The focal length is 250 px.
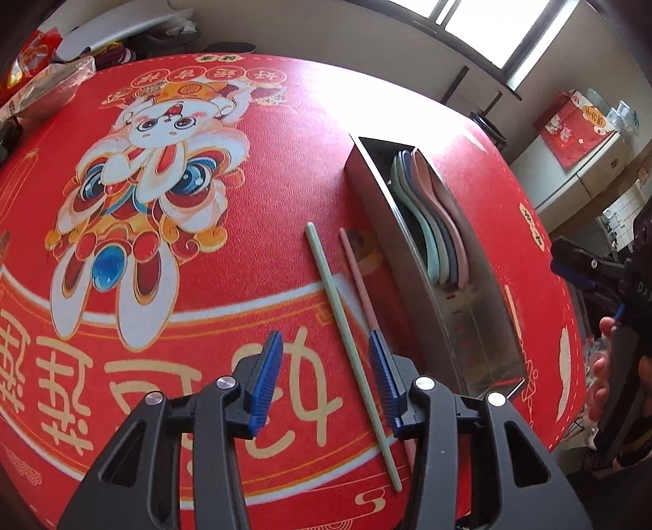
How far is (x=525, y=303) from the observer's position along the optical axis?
26.1 centimetres

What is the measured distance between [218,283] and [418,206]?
192mm

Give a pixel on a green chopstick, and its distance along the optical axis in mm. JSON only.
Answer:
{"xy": [350, 347], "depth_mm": 166}

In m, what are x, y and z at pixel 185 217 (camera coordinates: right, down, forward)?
(-0.111, -0.043, 0.176)

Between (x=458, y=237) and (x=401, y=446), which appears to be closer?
(x=401, y=446)

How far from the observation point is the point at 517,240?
32.1 centimetres

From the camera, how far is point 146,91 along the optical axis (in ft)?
0.78

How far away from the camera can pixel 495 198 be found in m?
0.35

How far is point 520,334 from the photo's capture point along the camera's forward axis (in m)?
0.23

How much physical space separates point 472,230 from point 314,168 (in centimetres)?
16.9

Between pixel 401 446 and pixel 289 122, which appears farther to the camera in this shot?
pixel 289 122

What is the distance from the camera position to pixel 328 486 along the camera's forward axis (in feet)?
0.40

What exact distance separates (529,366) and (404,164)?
288mm

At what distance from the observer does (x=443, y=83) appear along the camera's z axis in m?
1.01

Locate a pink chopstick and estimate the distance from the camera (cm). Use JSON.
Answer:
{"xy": [356, 277], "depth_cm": 19.3}

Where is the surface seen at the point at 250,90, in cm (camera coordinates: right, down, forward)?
(-10.9, -26.6, 28.8)

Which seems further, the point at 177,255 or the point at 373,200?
the point at 373,200

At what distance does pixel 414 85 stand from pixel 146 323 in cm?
152.5

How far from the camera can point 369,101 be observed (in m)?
0.37

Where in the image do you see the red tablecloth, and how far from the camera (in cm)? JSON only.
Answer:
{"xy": [285, 162], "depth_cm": 23.3}
